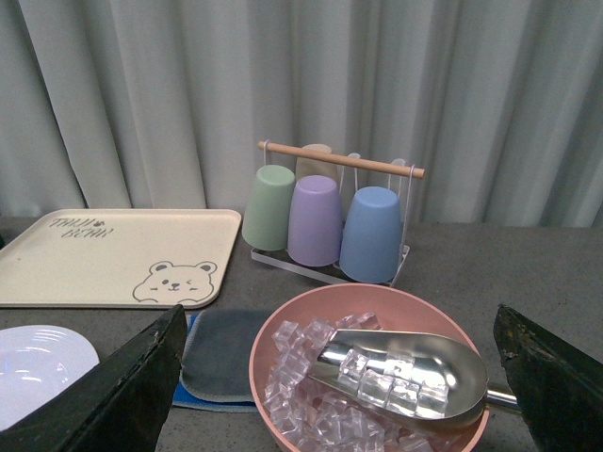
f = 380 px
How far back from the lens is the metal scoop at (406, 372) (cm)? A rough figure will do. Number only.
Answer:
31
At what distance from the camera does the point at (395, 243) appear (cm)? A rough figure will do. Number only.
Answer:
46
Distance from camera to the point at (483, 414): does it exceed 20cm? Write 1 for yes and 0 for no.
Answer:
1
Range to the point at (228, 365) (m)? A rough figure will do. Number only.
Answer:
0.42
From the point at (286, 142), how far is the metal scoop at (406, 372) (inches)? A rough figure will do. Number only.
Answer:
18
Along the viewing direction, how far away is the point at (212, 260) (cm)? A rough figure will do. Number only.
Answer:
61
